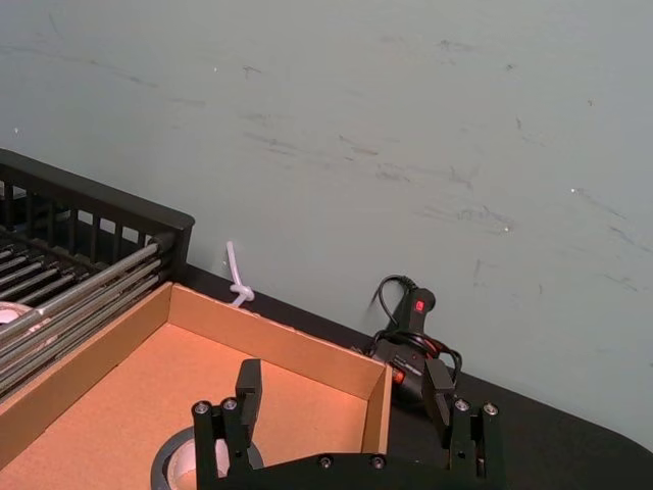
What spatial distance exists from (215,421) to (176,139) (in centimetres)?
34.2

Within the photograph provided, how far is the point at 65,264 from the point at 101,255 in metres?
0.030

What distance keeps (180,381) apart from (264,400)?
0.210 feet

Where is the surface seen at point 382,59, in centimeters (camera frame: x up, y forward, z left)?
(16.6, 34.6, -4.6)

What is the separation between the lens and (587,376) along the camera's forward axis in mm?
397

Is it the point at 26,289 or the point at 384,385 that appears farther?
the point at 26,289

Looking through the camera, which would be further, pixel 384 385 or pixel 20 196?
pixel 20 196

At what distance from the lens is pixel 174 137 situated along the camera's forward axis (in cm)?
41.7

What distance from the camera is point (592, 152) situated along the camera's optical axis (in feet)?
1.091

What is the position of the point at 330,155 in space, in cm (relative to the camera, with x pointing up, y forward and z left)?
(9.1, 38.3, -0.1)

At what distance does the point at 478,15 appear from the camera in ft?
1.049

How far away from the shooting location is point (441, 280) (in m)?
0.400

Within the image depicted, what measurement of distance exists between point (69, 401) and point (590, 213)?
422 mm

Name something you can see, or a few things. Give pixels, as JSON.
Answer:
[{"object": "silver tape", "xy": [168, 462]}]

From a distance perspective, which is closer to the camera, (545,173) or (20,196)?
(545,173)

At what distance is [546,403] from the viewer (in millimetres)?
415

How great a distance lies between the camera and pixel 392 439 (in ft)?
0.996

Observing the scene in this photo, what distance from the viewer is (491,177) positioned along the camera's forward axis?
0.358 meters
